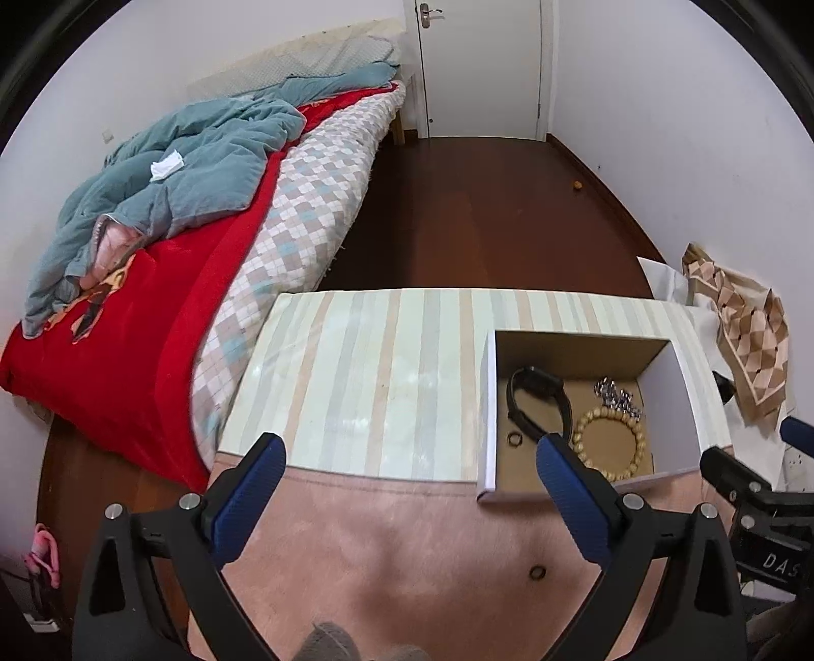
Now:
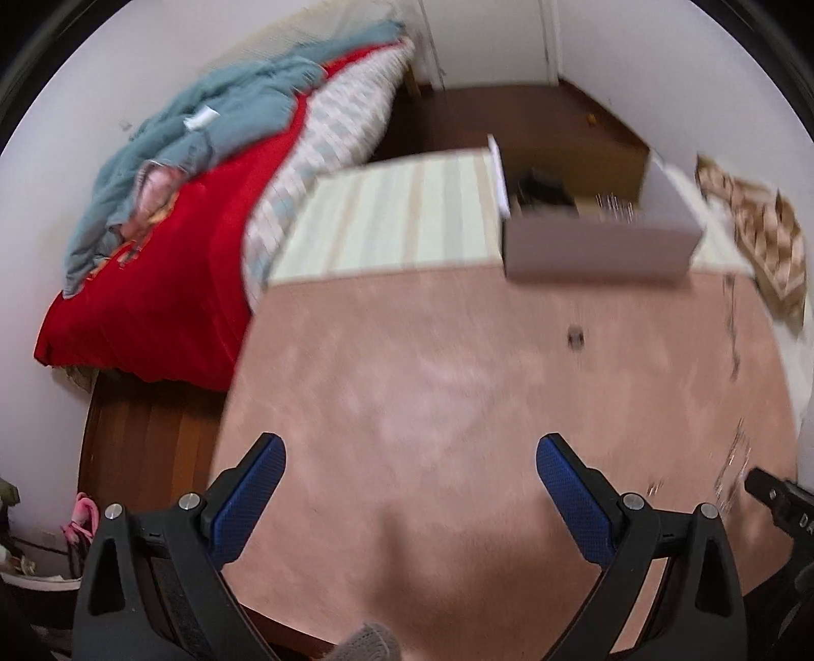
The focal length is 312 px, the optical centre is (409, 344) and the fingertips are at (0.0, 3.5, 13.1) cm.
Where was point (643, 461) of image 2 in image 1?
out of view
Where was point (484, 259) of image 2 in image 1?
[456, 483]
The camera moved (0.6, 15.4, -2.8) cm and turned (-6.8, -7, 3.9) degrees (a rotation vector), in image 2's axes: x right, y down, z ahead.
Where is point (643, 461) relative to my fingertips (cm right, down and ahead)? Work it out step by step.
Match in image 1: out of view, so can't triangulate
Depth by eye ≈ 16.1 cm
Right of the camera ≈ 16.3 cm
Down from the camera ≈ 8.1 cm
From the fingertips = (right, down, depth) - fingertips = (16.3, 8.1, 16.1) - (0.0, 3.5, 13.1) = (16.3, 4.6, 3.0) cm
Would closing now pinch that exact spot? no
